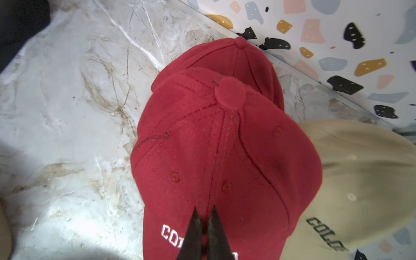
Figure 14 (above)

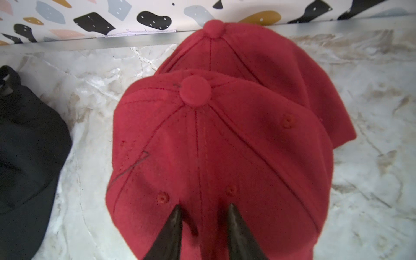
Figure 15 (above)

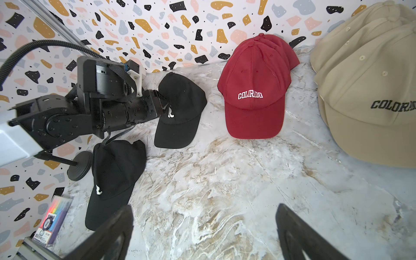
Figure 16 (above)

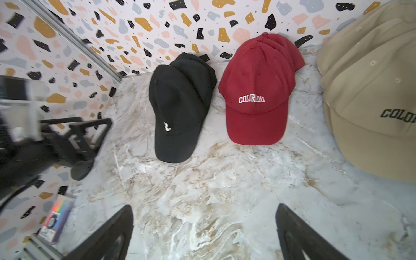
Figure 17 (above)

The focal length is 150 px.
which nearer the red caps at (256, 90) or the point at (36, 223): The red caps at (256, 90).
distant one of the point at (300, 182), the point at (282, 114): The point at (282, 114).
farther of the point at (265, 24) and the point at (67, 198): The point at (67, 198).
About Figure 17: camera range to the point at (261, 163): 361 mm.
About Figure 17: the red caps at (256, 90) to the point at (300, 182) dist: 222 mm.
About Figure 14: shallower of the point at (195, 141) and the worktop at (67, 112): The point at (195, 141).
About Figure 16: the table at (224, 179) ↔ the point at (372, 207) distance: 279 mm.
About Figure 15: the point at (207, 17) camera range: 184 mm.
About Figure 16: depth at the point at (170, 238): 366 mm.
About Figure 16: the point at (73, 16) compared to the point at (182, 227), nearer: The point at (182, 227).
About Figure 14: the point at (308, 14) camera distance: 200 mm.
